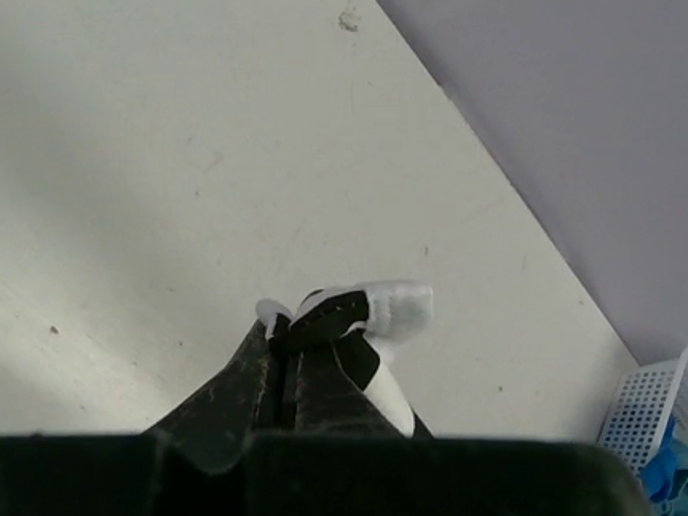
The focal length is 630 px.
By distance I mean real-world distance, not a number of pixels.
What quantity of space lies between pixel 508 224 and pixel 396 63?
0.832 feet

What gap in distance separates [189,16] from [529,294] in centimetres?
53.8

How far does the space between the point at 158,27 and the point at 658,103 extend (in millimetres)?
492

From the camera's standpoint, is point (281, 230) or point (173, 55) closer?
point (173, 55)

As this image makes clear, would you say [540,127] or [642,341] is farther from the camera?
[642,341]

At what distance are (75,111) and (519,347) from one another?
59.0 cm

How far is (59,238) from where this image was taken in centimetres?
48.8

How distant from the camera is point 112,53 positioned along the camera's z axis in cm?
52.6

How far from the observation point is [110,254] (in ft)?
1.68

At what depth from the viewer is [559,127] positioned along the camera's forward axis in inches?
28.68

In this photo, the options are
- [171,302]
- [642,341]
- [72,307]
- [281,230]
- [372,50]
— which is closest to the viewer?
[72,307]

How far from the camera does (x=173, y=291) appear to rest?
0.54m

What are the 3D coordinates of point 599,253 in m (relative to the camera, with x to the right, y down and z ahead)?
(0.341, -0.006, 0.852)

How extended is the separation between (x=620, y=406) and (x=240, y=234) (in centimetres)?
63.1

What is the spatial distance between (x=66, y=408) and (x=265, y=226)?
0.786 feet

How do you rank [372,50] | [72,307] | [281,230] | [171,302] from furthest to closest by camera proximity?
[372,50] → [281,230] → [171,302] → [72,307]

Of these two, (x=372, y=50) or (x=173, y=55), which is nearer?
(x=173, y=55)

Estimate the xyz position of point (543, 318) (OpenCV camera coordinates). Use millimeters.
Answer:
(265, 81, 847)

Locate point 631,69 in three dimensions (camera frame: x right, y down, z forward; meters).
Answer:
(0.283, -0.186, 0.628)

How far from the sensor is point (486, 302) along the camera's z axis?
2.561 feet

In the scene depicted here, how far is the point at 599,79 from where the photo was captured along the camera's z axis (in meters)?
0.66

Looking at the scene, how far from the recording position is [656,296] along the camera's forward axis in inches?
33.75

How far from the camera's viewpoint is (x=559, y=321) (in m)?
0.87
